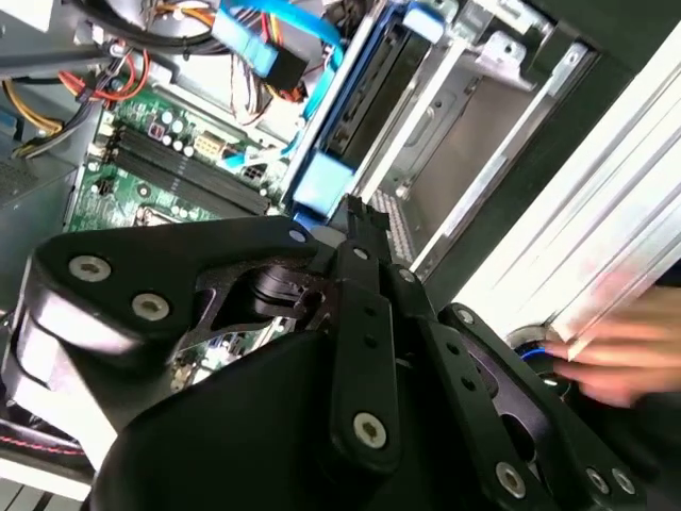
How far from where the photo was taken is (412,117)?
7.75 inches

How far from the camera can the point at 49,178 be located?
0.337 m

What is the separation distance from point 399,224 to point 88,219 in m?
0.280

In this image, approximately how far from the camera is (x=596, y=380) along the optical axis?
16.60 inches

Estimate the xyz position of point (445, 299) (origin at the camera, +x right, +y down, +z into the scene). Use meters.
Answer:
(0.056, 0.024, 0.221)

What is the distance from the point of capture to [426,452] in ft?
0.239

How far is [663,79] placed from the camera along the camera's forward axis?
33.2cm

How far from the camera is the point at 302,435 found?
0.066 metres

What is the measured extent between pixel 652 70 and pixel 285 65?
337 millimetres

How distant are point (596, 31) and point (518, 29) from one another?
1.13 inches

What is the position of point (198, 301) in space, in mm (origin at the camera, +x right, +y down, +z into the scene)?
(-32, 11, 95)

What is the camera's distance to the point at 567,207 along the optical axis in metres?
0.386

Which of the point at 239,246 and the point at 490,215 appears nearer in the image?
the point at 239,246

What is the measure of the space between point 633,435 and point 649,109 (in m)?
0.361

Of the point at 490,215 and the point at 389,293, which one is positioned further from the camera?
the point at 490,215

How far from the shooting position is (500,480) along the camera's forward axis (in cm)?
6.5

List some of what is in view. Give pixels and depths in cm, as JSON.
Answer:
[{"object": "dark disk", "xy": [378, 86], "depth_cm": 19.1}]

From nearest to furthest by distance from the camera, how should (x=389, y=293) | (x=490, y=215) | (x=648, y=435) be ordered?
(x=389, y=293), (x=490, y=215), (x=648, y=435)
